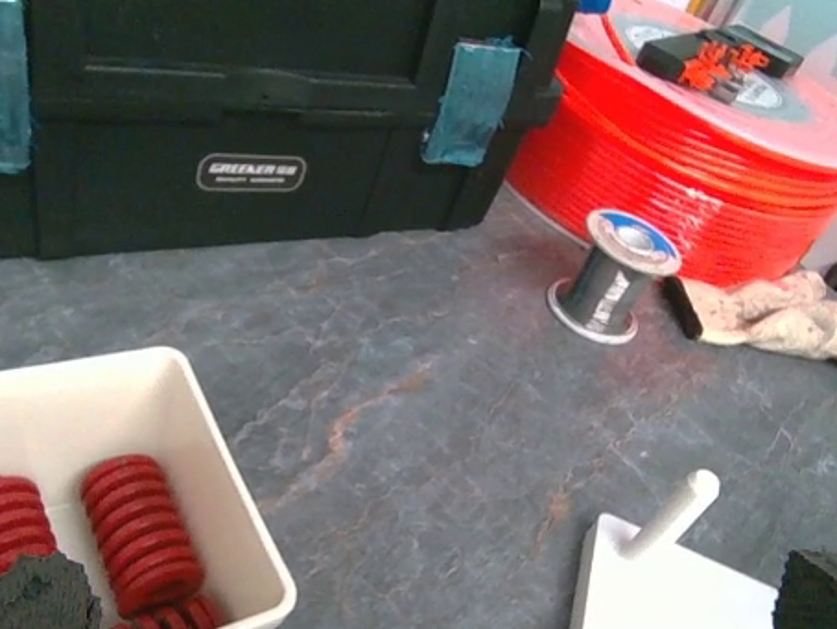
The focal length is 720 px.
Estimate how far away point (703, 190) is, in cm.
50.8
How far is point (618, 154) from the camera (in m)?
0.514
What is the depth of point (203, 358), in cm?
35.9
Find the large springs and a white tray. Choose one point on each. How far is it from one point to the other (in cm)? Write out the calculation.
Large springs: at (141, 532), depth: about 24.8 cm
White tray: at (235, 476), depth: about 22.7 cm
Difference across the image: about 4.5 cm
Depth difference = 24.8 - 22.7 = 2.1 cm
Total distance = sqrt(difference across the image^2 + depth difference^2) = sqrt(4.5^2 + 2.1^2) = 5.0 cm
